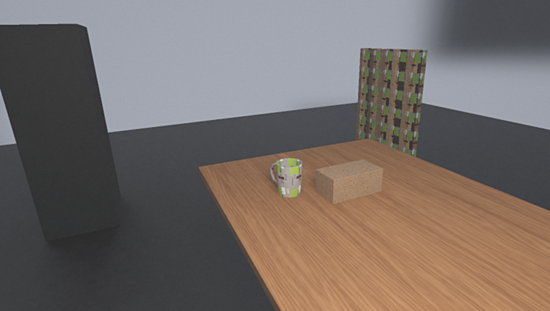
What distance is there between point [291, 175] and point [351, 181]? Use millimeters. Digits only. 182
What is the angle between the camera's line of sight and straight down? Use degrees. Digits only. 71
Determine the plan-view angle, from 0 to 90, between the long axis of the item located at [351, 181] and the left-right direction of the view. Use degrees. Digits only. 25
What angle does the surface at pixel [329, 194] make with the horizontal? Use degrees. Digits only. 90
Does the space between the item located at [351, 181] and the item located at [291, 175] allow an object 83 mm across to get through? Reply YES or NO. NO
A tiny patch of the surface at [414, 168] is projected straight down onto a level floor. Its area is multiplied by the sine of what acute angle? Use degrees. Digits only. 90
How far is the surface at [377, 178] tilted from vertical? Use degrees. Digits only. 0
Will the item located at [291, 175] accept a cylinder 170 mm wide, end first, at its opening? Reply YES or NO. NO
